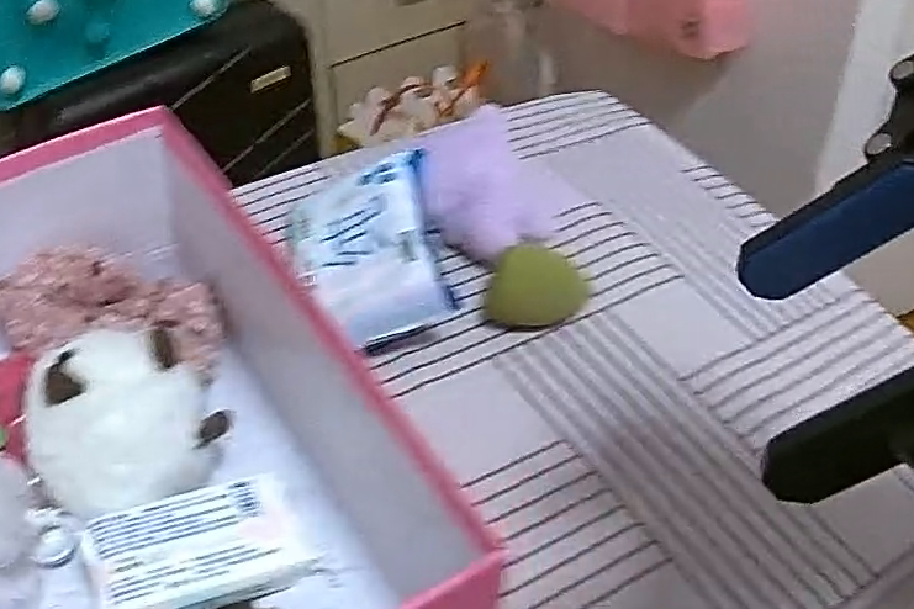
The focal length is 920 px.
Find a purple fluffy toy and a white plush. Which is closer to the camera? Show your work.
Purple fluffy toy: pixel (486, 185), depth ≈ 47.1 cm
White plush: pixel (116, 425), depth ≈ 33.1 cm
Comparison: 33.1 < 47.1
Closer: white plush
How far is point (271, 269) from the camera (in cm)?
32.9
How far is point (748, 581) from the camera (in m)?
0.345
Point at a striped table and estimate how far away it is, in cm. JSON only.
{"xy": [671, 524], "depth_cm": 36.5}
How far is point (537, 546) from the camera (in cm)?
36.2
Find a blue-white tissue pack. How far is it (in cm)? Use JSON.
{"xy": [375, 253], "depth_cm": 43.6}
